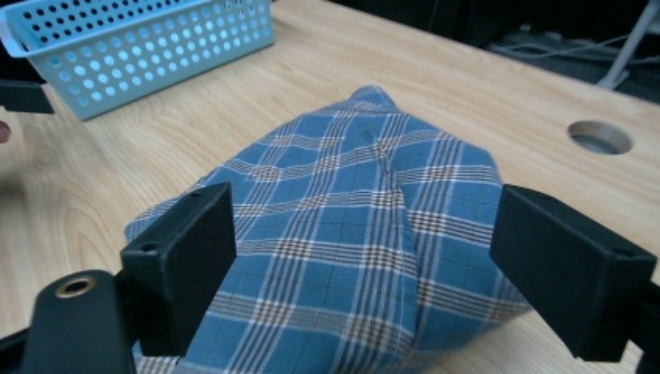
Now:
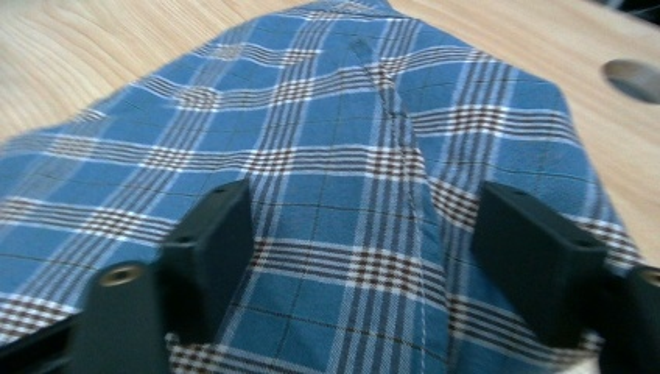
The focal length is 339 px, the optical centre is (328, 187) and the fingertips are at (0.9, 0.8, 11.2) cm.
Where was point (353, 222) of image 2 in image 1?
[363, 232]
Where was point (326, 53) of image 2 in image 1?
[346, 139]
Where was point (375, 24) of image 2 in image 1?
[380, 118]
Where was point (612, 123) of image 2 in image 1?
[575, 171]
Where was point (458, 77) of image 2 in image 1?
[430, 149]
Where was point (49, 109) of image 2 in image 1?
[161, 185]
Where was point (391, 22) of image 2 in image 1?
[390, 116]
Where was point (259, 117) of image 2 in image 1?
[306, 181]
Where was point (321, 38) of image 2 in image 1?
[344, 129]
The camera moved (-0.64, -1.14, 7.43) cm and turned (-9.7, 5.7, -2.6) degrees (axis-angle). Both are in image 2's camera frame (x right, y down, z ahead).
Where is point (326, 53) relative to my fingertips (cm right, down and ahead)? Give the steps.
In image 1: (346, 139)
Lens distortion: small
Without the rotation = (346, 139) rotated by (9.7, -5.7, 2.6) degrees = (316, 79)
Shift in y = 79 - 53 = 26 px
Pixels from centre = 79 - 187 = -108 px
Depth = (focal length · move down - pixels from centre · move ahead) / shift = (339 · (-1.14) - (-108) · 7.43) / 26 = (-386.46 - (-802.44)) / 26 = 415.98 / 26 = 16.0 cm
Right of the camera = (x - centre x) · depth / focal length = (326 - 328) · 16.0 / 339 = -0.1 cm
Down from the camera = (y - centre y) · depth / focal length = (53 - 187) · 16.0 / 339 = -6.3 cm
From the fingertips = (right, down, depth) - fingertips = (-0.1, -6.3, 16.0) - (0.9, 0.8, 11.2) = (-1.0, -7.1, 4.8) cm
Is that point where the fingertips would close? no
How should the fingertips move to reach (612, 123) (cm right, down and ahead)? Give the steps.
In image 1: (575, 171)
Lens distortion: small
Without the rotation = (575, 171) rotated by (9.7, -5.7, 2.6) degrees = (532, 125)
Shift in x = 532 - 612 = -80 px
Pixels from centre = 532 - 328 = 204 px
Depth = (focal length · move right - pixels from centre · move ahead) / shift = (339 · (-0.64) - 204 · 7.43) / (-80) = (-216.96 - 1515.72) / (-80) = -1732.68 / (-80) = 21.7 cm
Right of the camera ≈ 18.4 cm
Down from the camera ≈ -4.2 cm
From the fingertips = (right, down, depth) - fingertips = (18.4, -4.2, 21.7) - (0.9, 0.8, 11.2) = (17.5, -5.0, 10.5) cm
Is that point where the fingertips would close? no
